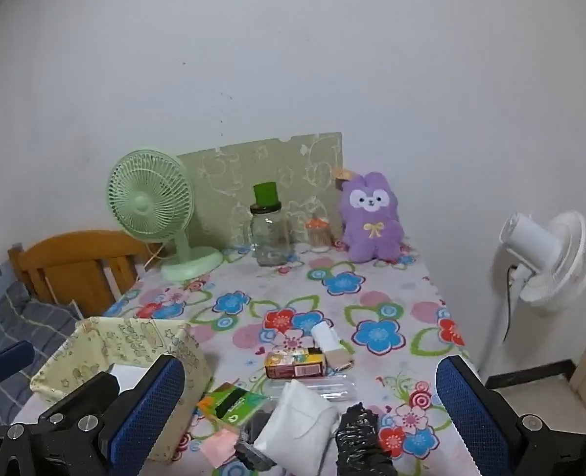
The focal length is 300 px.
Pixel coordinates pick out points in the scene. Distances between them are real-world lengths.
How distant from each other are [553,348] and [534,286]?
0.640m

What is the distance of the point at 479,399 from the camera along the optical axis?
2.80 inches

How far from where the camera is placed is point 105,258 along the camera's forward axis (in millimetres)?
890

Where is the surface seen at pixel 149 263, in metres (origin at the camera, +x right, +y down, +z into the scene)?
(-0.448, 0.069, 0.860)

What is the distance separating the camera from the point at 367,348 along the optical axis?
1.294 feet

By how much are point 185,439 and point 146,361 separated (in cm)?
14.3

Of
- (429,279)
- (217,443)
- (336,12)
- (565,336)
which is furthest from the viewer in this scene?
(565,336)

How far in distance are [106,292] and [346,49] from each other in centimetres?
109.5

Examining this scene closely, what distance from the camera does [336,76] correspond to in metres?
0.658

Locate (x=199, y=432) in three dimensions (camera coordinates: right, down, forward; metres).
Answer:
(-0.114, 0.224, 0.289)

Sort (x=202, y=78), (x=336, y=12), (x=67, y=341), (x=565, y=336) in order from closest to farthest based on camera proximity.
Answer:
(x=67, y=341) → (x=336, y=12) → (x=202, y=78) → (x=565, y=336)

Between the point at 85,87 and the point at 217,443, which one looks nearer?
the point at 217,443

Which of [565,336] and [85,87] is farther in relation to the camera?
[565,336]

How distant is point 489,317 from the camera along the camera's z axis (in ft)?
2.678

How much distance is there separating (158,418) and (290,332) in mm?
386

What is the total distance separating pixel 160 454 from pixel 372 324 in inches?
13.81

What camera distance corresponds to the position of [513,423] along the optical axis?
0.183 feet

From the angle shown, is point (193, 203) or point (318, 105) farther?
point (318, 105)

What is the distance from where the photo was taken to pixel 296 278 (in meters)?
0.625

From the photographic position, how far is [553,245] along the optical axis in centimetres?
52.2

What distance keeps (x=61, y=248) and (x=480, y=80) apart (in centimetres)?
145.9

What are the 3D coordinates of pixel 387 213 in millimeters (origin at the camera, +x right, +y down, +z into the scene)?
(209, -57, 649)

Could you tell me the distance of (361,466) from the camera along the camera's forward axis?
20.4 centimetres
